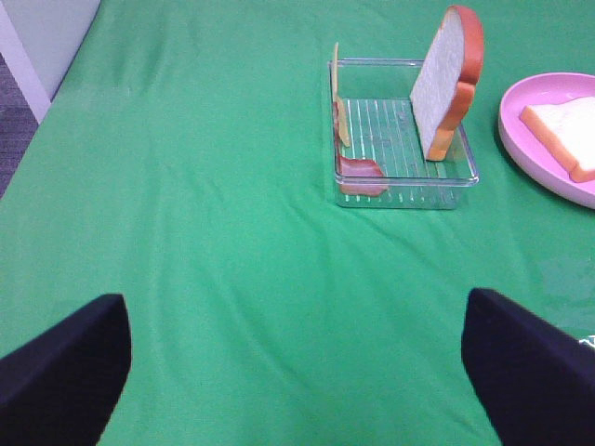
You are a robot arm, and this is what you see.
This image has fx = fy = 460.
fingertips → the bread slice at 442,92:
0.399 meters
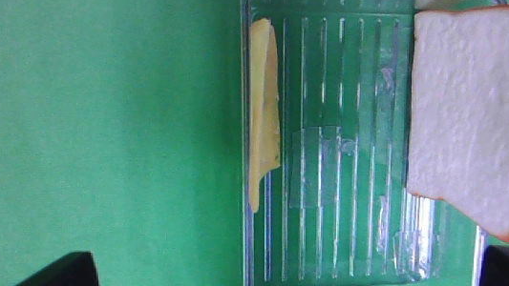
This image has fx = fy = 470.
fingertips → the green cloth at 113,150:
0.182 meters
